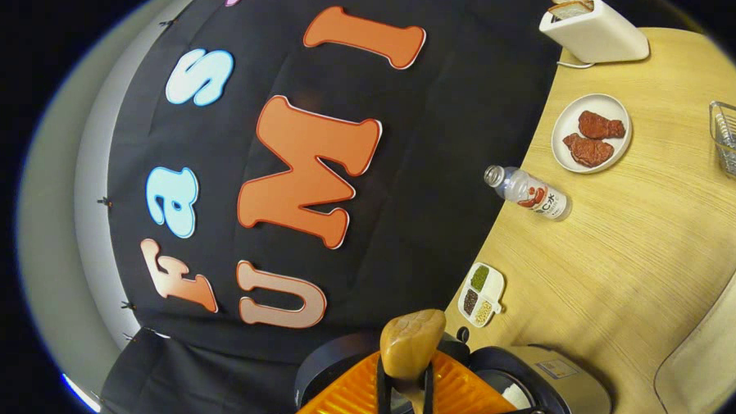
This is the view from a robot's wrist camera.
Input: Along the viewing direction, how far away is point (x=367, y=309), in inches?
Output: 30.8
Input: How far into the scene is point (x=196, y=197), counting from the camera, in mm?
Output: 639
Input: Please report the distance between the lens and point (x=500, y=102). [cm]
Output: 57.6
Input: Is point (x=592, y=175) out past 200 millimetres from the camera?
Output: Yes
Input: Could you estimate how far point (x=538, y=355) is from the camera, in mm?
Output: 242
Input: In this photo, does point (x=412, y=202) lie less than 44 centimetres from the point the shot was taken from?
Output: No
